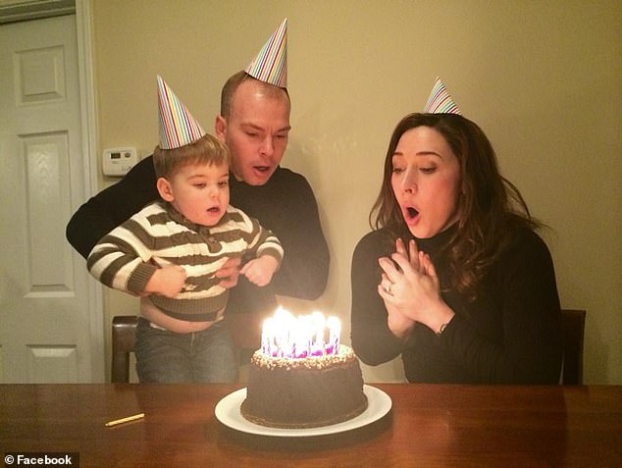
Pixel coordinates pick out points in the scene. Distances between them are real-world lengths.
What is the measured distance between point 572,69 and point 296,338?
106 cm

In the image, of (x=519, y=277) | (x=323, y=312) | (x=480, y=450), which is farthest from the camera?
(x=323, y=312)

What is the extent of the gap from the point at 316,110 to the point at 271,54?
0.19m

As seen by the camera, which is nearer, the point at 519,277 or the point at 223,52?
the point at 519,277

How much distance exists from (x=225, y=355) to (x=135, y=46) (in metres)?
0.95

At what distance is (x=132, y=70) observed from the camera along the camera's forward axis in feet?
5.04

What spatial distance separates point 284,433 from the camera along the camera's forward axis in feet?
2.67

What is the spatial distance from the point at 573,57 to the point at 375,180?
610mm

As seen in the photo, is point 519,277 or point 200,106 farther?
point 200,106

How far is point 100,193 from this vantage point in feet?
4.65

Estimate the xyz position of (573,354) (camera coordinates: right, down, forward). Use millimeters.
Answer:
(673, 309, 1317)

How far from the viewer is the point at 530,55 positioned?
1376 millimetres

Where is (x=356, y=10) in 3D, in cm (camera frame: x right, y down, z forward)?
(13, -63, 144)

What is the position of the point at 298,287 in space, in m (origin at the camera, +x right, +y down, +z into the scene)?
(-0.03, 0.15, 1.42)

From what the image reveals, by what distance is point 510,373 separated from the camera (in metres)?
1.19

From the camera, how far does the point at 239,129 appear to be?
1361mm

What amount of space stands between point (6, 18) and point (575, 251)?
1.84 m

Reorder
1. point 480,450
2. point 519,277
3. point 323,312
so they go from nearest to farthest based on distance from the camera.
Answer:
point 480,450 < point 519,277 < point 323,312

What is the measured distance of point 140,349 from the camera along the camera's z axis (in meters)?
1.35

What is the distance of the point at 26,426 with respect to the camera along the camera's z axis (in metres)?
0.93

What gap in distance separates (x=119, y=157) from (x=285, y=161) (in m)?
0.50

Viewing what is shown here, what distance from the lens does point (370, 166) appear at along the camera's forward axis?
1.44 m
